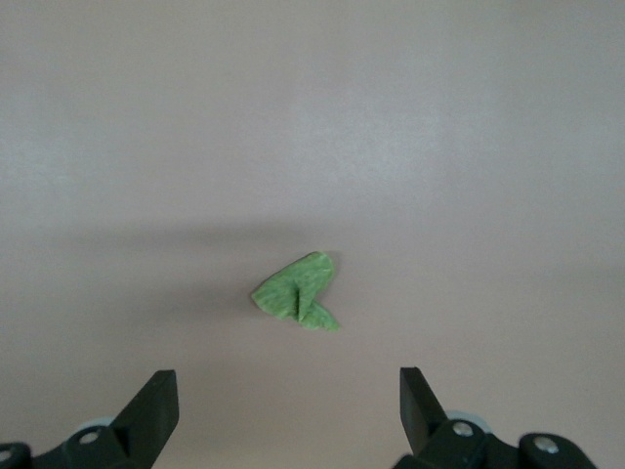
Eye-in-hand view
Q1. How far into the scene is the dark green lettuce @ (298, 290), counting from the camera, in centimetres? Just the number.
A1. 51.6

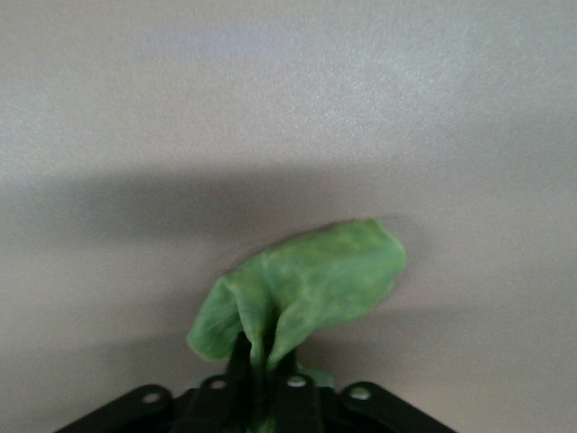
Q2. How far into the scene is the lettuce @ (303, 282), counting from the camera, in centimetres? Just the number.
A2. 13.8

